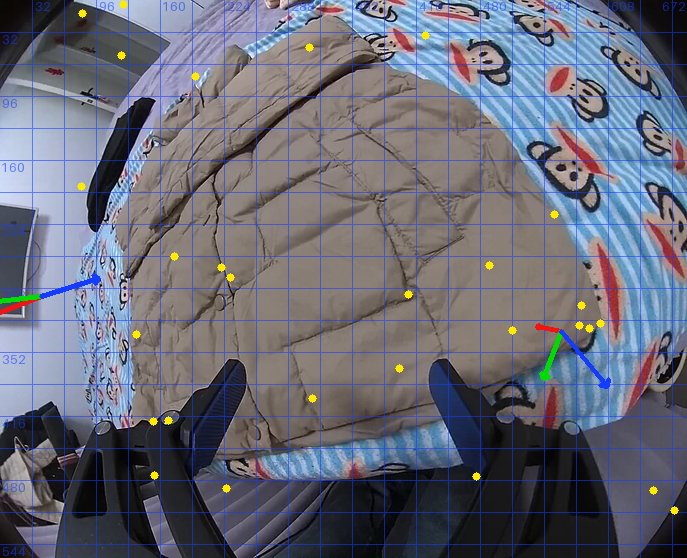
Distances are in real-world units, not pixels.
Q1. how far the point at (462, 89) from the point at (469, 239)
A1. 6.7 in or so.

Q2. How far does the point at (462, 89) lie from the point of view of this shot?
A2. I'd estimate 7.1 in.

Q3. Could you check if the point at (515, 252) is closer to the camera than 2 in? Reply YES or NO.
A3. NO

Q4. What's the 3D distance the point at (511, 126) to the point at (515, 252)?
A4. About 5.3 in apart.

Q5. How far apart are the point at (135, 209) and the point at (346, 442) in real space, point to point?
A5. It's about 19.4 in.

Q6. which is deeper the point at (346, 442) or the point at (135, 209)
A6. The point at (135, 209), it's more distant.

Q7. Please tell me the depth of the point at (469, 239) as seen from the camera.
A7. The point at (469, 239) sits about 6.4 in away.

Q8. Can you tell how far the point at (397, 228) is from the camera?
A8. Somewhere near 7.0 in.

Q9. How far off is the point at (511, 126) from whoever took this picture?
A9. 6.5 in from the camera.

